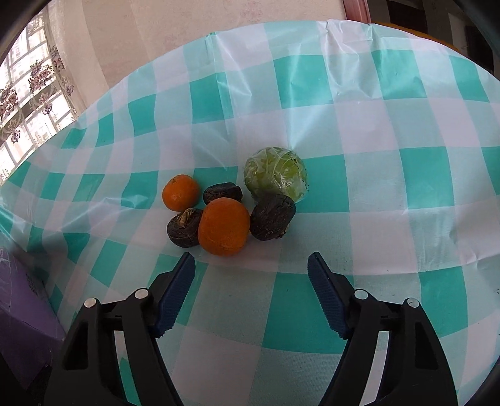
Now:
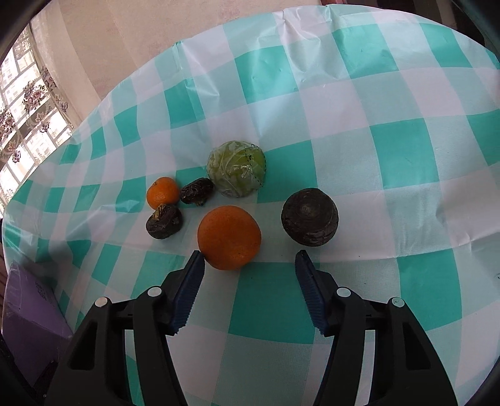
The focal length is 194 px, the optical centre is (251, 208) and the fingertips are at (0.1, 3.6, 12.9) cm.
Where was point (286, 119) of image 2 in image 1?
[319, 130]
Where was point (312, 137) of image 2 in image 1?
[345, 152]
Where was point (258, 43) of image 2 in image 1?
[299, 49]
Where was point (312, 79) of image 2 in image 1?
[347, 94]
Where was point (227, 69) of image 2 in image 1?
[264, 69]
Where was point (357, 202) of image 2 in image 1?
[384, 219]
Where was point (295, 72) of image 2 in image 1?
[331, 84]
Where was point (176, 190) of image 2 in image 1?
[197, 190]
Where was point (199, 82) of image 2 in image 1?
[231, 79]
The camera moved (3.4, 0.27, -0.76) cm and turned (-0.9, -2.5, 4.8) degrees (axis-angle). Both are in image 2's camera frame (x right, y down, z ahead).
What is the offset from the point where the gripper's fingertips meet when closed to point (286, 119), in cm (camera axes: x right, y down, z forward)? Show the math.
Same point in image 1: (319, 130)
Lens distortion: too large to triangulate
Depth ≈ 17.8 cm
Right of the camera ≈ 3.6 cm
Down from the camera ≈ -9.0 cm
From the fingertips = (right, down, depth) - fingertips = (3.6, -9.0, 17.8) - (0.1, 3.6, 12.9) = (3.5, -12.6, 4.9) cm
Is that point where the fingertips would close? no
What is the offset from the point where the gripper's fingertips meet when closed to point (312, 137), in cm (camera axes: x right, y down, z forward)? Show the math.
Same point in image 1: (345, 152)
Lens distortion: too large to triangulate
Depth ≈ 16.6 cm
Right of the camera ≈ 5.8 cm
Down from the camera ≈ -6.6 cm
From the fingertips = (right, down, depth) - fingertips = (5.8, -6.6, 16.6) - (0.1, 3.6, 12.9) = (5.7, -10.2, 3.7) cm
Is that point where the fingertips would close? no
